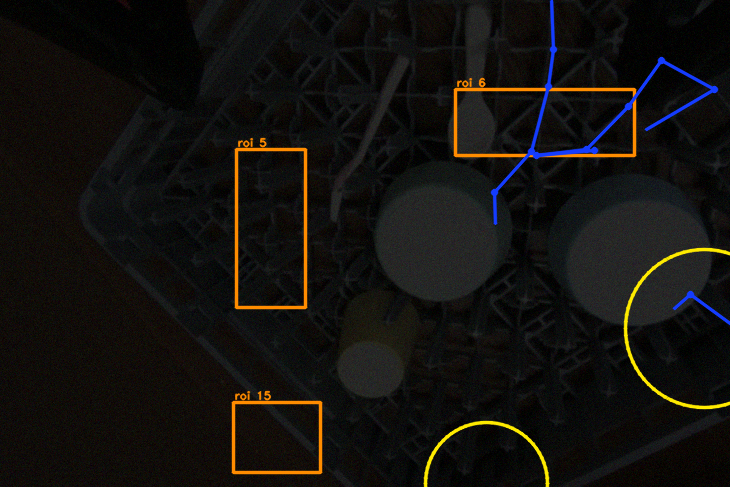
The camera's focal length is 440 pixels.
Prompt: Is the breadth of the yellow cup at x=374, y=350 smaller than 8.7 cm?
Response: yep

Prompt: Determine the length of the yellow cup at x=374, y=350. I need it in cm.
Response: 10.3 cm

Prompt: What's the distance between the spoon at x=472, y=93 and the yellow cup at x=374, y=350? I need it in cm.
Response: 22.8 cm

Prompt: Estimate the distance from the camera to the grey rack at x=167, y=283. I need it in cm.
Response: 42.9 cm

